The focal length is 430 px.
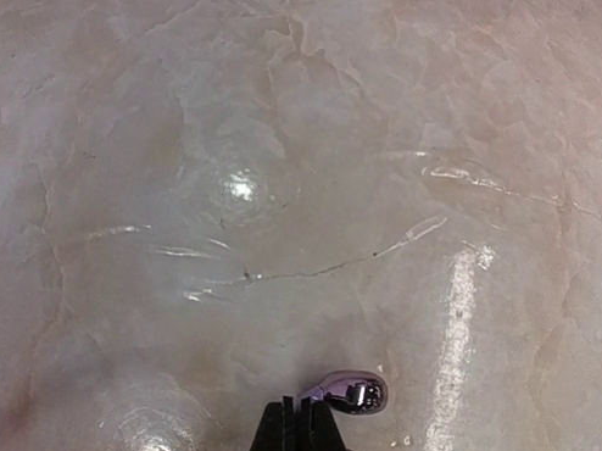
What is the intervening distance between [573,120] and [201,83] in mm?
174

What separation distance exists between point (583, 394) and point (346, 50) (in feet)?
0.547

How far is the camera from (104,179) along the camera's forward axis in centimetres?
13.7

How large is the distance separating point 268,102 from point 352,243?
0.064 metres

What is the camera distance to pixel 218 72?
0.164 m

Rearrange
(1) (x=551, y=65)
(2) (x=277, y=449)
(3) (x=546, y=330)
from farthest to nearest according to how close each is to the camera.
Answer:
(1) (x=551, y=65) → (3) (x=546, y=330) → (2) (x=277, y=449)

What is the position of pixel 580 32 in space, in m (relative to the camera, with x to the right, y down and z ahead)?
(0.183, -0.123, 0.219)

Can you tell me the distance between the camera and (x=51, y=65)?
0.523ft

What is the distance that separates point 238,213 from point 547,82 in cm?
17.0

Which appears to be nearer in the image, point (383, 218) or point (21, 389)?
point (21, 389)

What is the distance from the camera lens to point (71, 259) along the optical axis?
0.124 metres

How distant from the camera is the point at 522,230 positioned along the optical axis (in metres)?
0.145

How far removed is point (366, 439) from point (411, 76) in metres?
0.143

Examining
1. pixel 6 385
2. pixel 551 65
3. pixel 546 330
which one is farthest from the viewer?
pixel 551 65

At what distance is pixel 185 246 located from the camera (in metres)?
0.130

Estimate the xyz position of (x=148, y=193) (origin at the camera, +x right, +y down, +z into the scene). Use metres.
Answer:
(-0.051, -0.010, 0.137)

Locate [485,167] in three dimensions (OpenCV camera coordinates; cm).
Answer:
(7.2, -2.2, 15.7)

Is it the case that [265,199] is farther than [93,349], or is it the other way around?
[265,199]

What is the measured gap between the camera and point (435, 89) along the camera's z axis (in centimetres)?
17.3

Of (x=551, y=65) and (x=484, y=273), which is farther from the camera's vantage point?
(x=551, y=65)

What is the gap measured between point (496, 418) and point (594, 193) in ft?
0.357

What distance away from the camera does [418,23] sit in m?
0.194

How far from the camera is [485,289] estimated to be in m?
0.134
